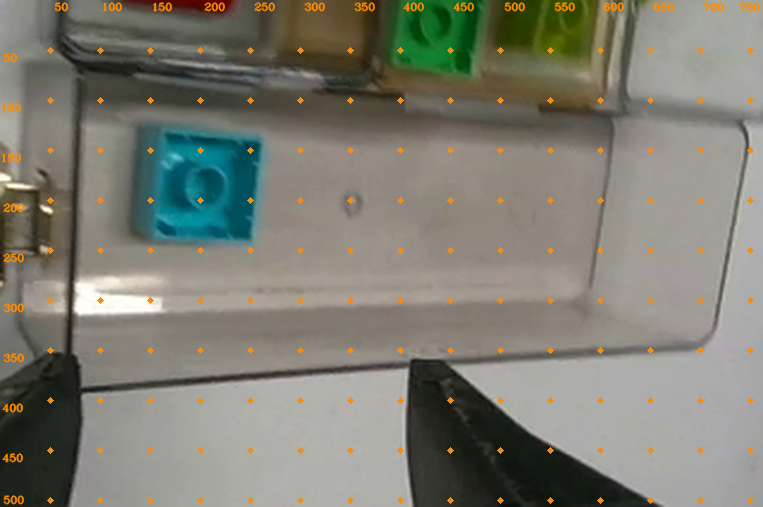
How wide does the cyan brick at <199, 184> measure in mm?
36 millimeters
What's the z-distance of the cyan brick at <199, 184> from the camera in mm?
279 millimeters
